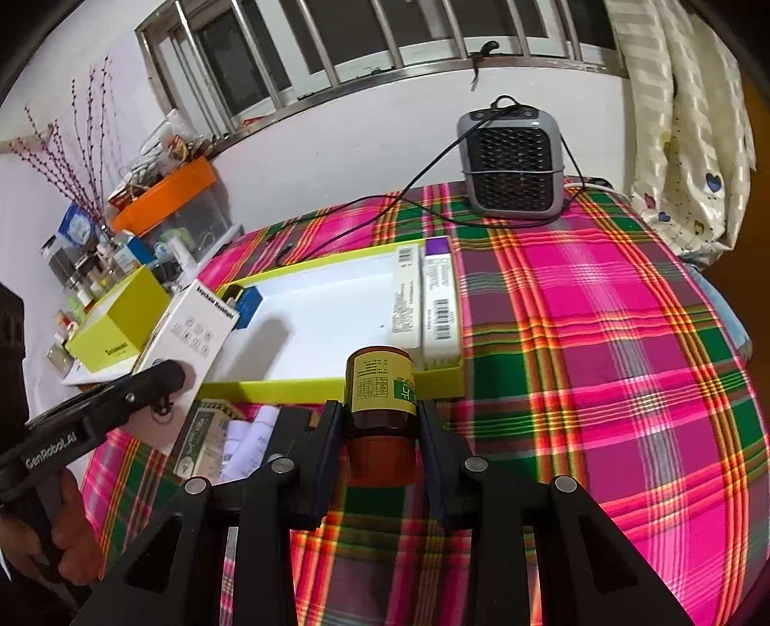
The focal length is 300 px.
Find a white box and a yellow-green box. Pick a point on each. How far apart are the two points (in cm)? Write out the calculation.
White box: at (439, 311), depth: about 19.4 cm
Yellow-green box: at (137, 292), depth: about 39.9 cm
Gap in the image plane: about 48.4 cm
Depth gap = 39.9 - 19.4 = 20.5 cm
Distance = sqrt(gap in the image plane^2 + depth gap^2) = sqrt(48.4^2 + 20.5^2) = 52.6 cm
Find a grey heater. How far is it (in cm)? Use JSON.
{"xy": [511, 159], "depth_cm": 25.9}
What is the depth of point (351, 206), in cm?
47.6
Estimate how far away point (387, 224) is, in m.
0.389
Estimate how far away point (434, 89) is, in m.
0.457
